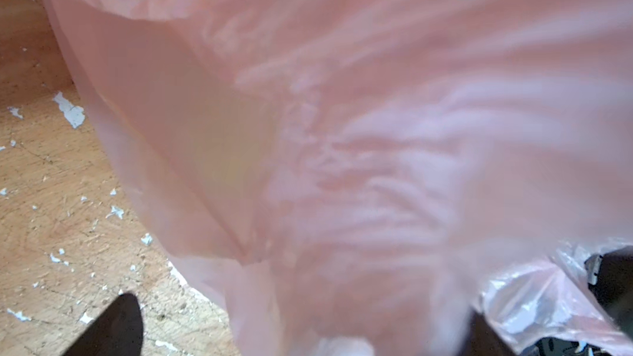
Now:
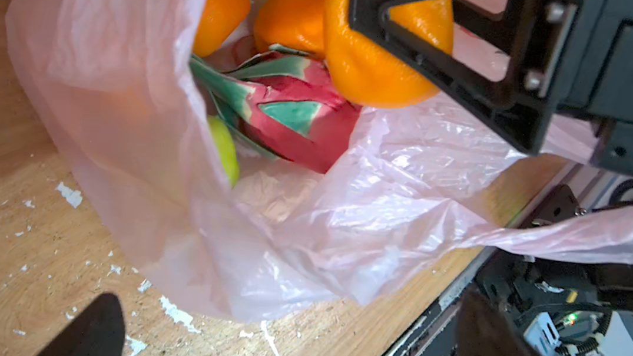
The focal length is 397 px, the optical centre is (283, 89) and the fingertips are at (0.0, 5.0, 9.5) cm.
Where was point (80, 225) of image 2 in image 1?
[78, 150]
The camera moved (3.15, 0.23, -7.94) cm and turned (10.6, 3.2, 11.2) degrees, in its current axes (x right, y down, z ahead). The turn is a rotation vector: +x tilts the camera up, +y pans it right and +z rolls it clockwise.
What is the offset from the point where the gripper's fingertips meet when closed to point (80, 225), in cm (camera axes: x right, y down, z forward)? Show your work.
In image 1: (78, 150)
Lens distortion: small, but non-square pixels can throw off triangulation
Estimated depth ≈ 27.6 cm
Right of the camera ≈ -14.2 cm
Down from the camera ≈ 8.9 cm
From the fingertips = (right, down, depth) - fingertips = (-14.2, 8.9, 27.6) - (0.0, 5.0, 9.5) = (-14.2, 3.9, 18.1) cm
Between the fingers? no
